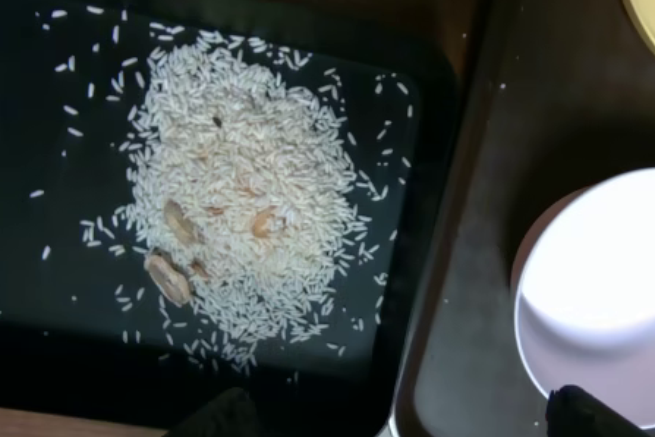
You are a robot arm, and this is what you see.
Does the dark brown serving tray at (582,113) appear on the left or right relative to the tool tip?
right

How far is the black tray at (41,360) from where the picture was taken, in centimeters?
23.6 centimeters

The dark brown serving tray at (582,113): still ahead of the fingertips after they advance 8.6 centimeters in the direction they face? Reply YES or NO.
YES

Vertically, in the gripper's view, how far is the dark brown serving tray at (582,113) from the jaws' center line, in centimeters?
up by 2.7 centimeters

